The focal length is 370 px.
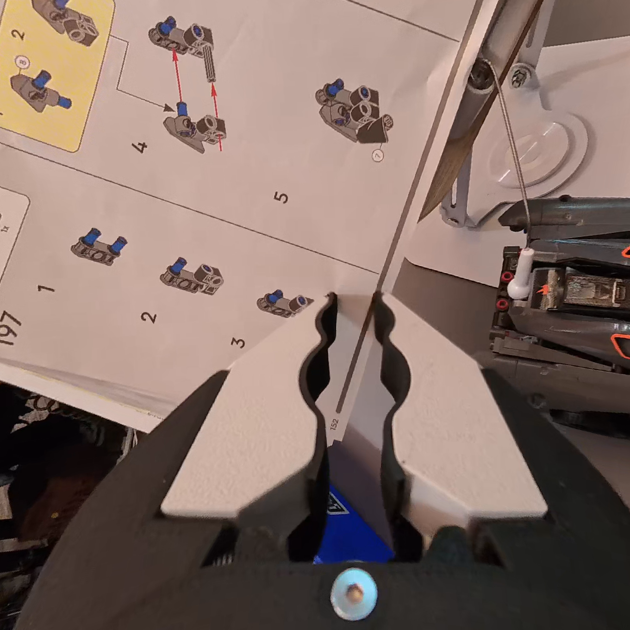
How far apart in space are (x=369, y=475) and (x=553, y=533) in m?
0.267

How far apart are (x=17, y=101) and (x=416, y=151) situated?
14.2 cm

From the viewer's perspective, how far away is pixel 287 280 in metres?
0.150

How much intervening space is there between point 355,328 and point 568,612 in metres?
0.114

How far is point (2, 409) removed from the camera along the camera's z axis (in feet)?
4.840

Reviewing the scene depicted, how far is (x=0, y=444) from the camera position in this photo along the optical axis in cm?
150.8

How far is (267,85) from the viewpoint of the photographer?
0.143 m

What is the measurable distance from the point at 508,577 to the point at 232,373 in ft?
0.233

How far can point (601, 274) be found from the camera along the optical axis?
0.172 meters

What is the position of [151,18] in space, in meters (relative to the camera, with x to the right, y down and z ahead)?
(-0.055, -0.102, 0.144)

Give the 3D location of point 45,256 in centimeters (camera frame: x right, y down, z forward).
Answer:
(-9.6, -2.0, 15.0)

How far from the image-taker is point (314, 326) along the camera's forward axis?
112 mm

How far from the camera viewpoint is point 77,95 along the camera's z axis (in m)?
0.148

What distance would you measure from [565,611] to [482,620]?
11 mm

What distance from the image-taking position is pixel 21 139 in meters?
0.149

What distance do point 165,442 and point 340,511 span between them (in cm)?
24.2

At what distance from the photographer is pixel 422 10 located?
5.22 inches

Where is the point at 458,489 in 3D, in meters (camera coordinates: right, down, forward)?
(0.026, 0.031, 0.062)
